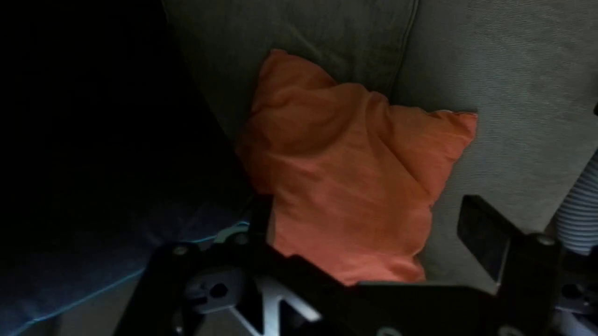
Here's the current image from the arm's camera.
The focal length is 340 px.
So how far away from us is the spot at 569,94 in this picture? 48.8 centimeters.
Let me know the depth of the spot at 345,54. 66.0 centimeters.
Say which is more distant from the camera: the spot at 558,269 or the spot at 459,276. The spot at 459,276.
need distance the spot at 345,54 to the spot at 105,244 51.4 centimeters.
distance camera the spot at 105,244 36.1 centimeters.
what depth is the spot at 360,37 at 65.1 centimeters.
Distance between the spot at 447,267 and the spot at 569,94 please 37.5 centimeters.
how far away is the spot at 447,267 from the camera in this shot 68.8 centimeters.
